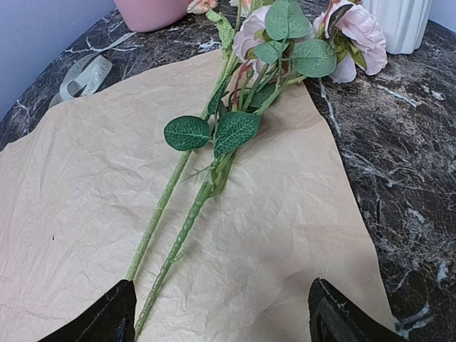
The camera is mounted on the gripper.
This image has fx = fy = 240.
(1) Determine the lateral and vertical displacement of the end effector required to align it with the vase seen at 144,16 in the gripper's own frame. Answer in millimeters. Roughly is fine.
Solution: left: 111 millimeters and up: 164 millimeters
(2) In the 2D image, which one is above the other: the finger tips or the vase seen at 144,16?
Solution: the vase seen at 144,16
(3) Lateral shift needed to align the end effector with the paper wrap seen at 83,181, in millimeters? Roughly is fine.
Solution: left: 142 millimeters
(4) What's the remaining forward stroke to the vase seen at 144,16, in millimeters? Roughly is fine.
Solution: 296 millimeters
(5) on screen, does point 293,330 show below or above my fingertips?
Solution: below
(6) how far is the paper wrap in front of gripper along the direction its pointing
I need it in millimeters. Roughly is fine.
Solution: 133 millimeters
